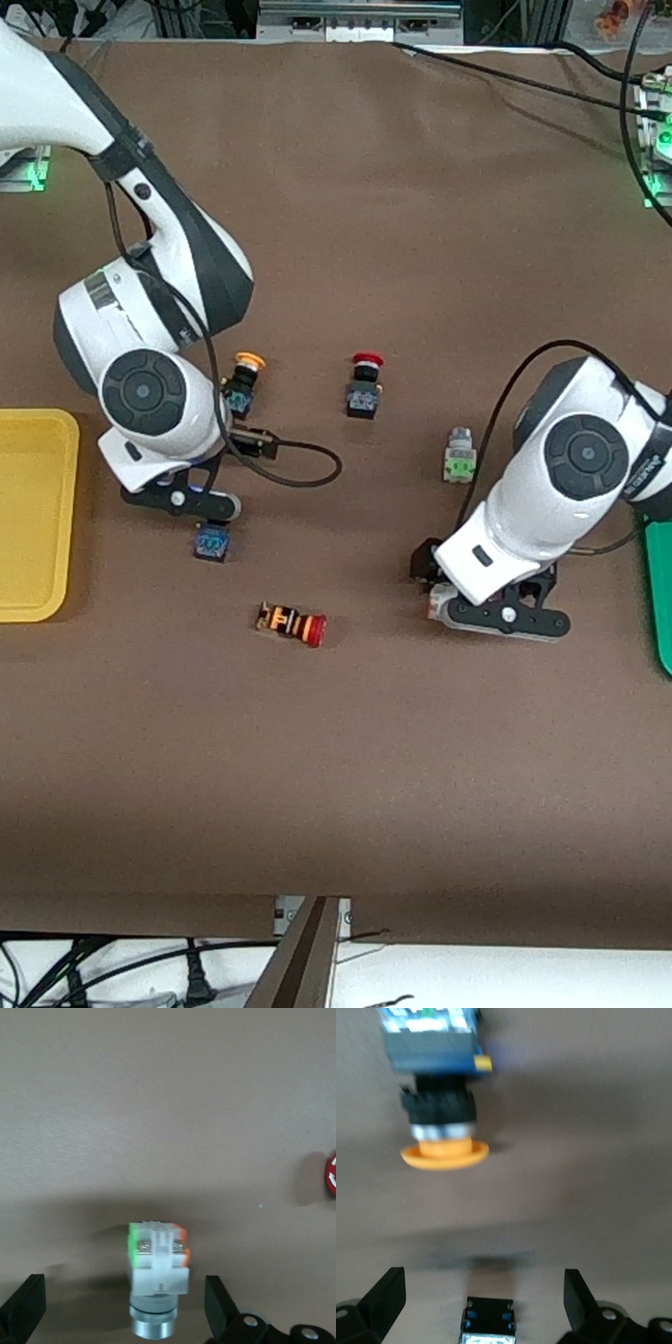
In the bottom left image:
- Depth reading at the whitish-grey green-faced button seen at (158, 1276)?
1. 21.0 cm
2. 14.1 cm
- 2.
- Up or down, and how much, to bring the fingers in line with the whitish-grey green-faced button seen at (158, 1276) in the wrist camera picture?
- 1.3 cm up.
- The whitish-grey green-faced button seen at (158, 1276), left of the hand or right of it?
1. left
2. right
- 2.
